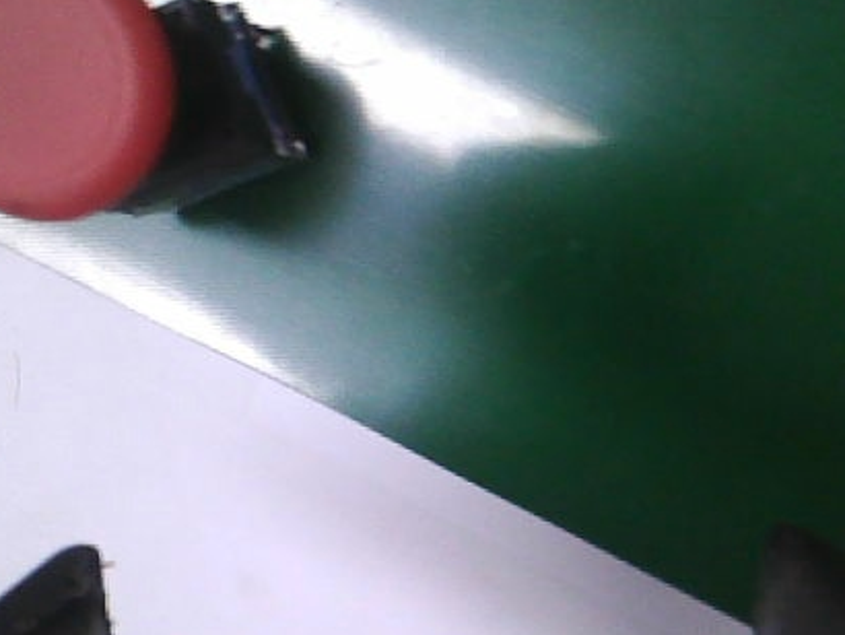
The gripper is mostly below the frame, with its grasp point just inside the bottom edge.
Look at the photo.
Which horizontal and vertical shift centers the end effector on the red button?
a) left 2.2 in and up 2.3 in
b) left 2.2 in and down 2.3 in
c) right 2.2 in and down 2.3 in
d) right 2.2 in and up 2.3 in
a) left 2.2 in and up 2.3 in
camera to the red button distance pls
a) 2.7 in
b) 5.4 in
b) 5.4 in
